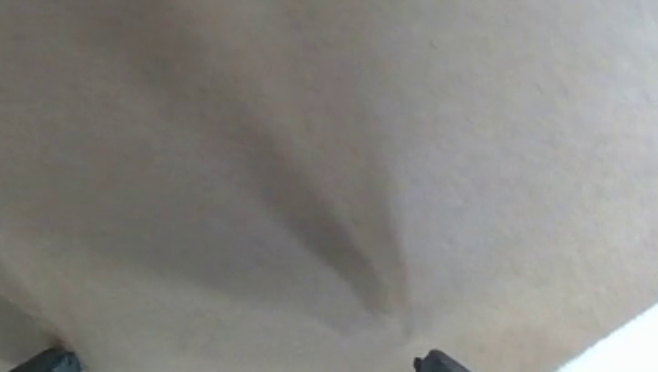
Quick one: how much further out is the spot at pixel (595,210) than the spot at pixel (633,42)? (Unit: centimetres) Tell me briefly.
The spot at pixel (595,210) is farther by 2.1 cm.
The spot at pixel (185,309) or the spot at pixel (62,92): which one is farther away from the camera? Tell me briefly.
The spot at pixel (185,309) sits farther back.
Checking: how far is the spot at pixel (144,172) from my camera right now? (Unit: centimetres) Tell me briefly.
Roughly 11.6 cm from the viewpoint.
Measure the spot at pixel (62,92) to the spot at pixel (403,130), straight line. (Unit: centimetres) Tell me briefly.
Somewhere around 5.0 cm.
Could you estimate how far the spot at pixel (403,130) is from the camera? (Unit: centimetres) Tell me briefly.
Close to 12.2 cm.
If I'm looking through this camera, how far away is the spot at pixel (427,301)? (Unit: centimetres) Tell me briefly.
Its depth is about 14.8 cm.
